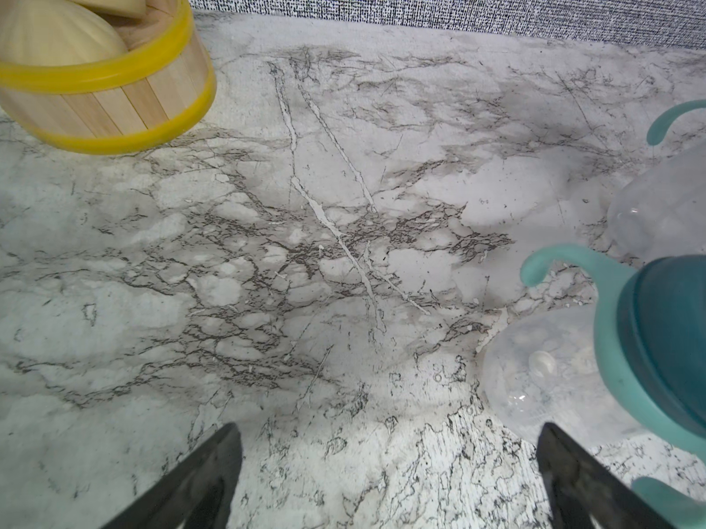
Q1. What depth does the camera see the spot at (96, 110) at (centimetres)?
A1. 23.1 cm

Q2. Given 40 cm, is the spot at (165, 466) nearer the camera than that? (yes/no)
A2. yes

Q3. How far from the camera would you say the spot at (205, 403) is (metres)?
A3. 0.192 m

